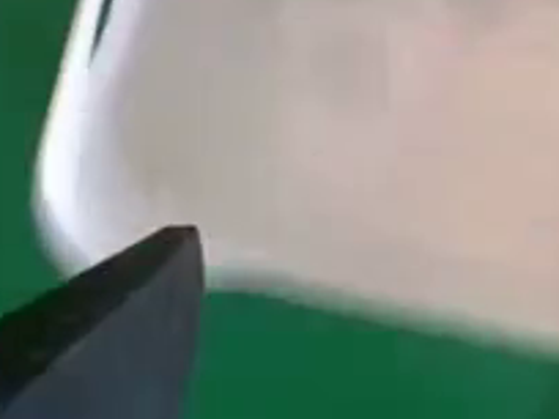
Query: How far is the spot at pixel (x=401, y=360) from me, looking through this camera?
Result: Somewhere near 0.288 m.
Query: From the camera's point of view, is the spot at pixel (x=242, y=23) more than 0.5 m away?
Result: no
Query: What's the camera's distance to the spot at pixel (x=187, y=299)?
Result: Around 0.102 m.
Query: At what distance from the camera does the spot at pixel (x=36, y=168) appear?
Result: Maybe 0.266 m.
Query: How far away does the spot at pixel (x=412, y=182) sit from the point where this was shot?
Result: The camera is 0.271 m from the spot at pixel (x=412, y=182).
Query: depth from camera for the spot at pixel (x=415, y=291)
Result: Roughly 0.279 m from the viewpoint.
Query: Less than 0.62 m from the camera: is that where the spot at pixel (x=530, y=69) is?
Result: yes
